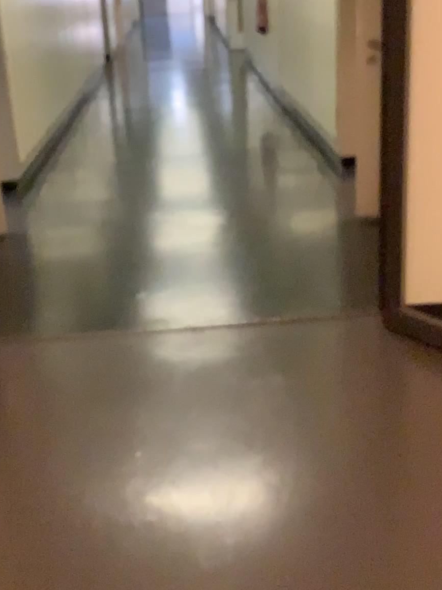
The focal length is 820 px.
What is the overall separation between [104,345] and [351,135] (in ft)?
6.72

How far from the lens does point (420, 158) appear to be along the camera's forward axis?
3.21 meters

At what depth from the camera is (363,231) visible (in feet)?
15.0

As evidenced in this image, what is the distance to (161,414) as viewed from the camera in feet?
9.55

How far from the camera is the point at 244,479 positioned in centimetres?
253

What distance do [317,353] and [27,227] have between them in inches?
92.1

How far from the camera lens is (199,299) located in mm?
3838

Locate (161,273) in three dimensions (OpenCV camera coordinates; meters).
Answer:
(-0.30, -0.11, 4.15)

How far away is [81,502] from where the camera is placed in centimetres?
245

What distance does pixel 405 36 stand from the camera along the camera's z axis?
3033 mm

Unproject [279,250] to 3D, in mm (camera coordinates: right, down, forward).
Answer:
(309, -239, 4371)

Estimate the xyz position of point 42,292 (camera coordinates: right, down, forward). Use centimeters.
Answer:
(-87, -1, 400)

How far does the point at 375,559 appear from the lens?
2178 mm

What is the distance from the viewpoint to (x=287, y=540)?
88.9 inches
